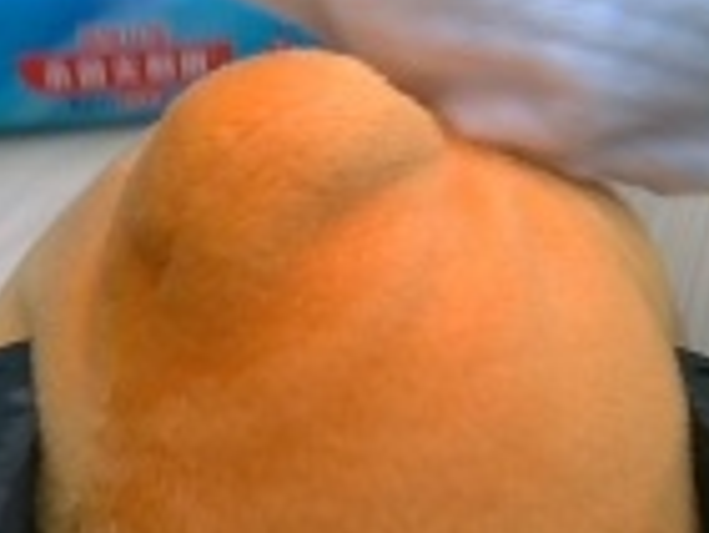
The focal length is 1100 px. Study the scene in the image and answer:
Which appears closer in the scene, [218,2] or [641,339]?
[641,339]

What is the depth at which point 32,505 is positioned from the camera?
0.077m

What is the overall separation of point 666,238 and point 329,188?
237 millimetres

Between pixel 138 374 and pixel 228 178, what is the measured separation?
0.016m

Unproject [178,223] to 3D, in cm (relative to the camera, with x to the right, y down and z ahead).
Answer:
(-1.3, -0.3, 7.8)

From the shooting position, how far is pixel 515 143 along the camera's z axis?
9.0 cm

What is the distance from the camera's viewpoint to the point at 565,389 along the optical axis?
0.265 ft

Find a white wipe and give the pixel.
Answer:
[580, 17]

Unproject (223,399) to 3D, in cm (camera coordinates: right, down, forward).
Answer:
(-0.9, 0.9, 7.7)

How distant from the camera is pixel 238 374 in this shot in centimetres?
7.7

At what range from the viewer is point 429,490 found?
7.5cm

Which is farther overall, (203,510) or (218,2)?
(218,2)

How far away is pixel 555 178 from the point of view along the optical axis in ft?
0.302

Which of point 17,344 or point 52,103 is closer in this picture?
point 17,344

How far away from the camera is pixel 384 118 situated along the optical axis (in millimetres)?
81

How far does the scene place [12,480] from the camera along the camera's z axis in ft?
0.241

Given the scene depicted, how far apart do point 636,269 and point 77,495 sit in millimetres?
49
